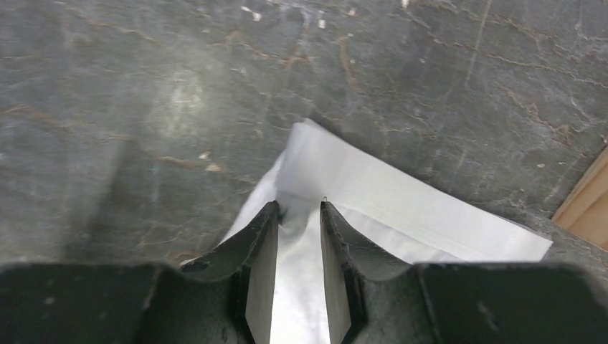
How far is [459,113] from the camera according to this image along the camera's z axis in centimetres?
16.6

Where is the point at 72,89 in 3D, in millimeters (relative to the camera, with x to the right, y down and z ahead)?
(-113, -41, 151)

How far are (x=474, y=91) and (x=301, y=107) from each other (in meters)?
0.092

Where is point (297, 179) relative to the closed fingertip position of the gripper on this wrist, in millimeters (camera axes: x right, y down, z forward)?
(-1, -13, 20)

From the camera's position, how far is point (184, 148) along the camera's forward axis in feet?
0.531

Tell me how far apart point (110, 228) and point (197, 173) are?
0.060m

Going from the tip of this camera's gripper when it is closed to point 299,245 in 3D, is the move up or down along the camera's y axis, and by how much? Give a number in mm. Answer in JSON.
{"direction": "down", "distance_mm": 25}

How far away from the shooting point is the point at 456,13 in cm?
15.2

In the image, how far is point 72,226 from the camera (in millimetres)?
169

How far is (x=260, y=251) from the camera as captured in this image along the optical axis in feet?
0.290

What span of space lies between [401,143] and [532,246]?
0.359ft

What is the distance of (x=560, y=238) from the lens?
0.190 meters

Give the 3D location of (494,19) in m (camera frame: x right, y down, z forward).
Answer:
(0.096, -0.077, 0.154)

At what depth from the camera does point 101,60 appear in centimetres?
14.8

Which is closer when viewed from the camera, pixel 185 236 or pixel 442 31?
pixel 442 31

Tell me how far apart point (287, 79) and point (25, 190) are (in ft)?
0.493

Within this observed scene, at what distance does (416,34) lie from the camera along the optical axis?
0.154 metres

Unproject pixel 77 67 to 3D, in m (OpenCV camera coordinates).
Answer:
(-0.109, -0.051, 0.149)

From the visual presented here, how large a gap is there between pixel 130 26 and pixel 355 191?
139mm

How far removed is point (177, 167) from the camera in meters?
0.164

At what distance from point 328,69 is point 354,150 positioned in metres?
0.044

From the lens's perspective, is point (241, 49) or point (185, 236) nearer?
point (241, 49)

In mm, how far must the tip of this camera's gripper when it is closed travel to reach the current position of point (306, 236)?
34

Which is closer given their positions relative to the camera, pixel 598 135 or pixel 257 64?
pixel 257 64

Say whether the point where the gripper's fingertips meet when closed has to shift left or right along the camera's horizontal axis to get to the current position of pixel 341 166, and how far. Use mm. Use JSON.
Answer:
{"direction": "right", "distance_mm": 23}
